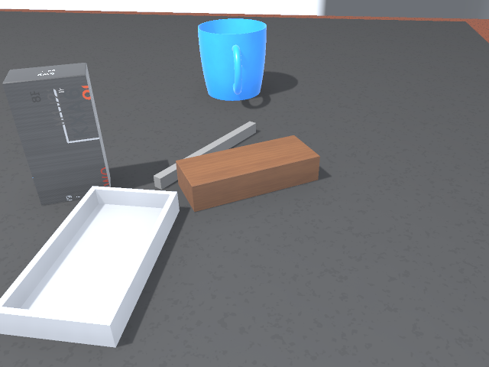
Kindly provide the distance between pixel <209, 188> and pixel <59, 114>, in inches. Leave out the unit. 5.8
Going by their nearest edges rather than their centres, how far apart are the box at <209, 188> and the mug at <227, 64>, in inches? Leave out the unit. 5.7
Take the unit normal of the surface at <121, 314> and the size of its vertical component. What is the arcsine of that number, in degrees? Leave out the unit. 0
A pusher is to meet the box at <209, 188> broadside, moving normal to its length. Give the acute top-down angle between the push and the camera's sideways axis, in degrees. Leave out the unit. 67
